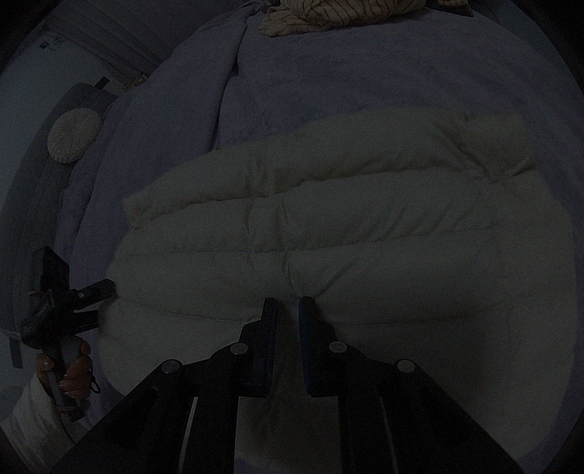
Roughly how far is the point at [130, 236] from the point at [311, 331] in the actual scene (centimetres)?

22.0

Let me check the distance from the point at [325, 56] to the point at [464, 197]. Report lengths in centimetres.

29.0

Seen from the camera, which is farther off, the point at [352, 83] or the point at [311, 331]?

point at [352, 83]

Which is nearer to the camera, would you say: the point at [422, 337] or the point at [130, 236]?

point at [422, 337]

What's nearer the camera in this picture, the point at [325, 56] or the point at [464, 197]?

point at [464, 197]

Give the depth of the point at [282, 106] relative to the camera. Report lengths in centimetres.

23.1

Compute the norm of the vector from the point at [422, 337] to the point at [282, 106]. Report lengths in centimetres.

26.8

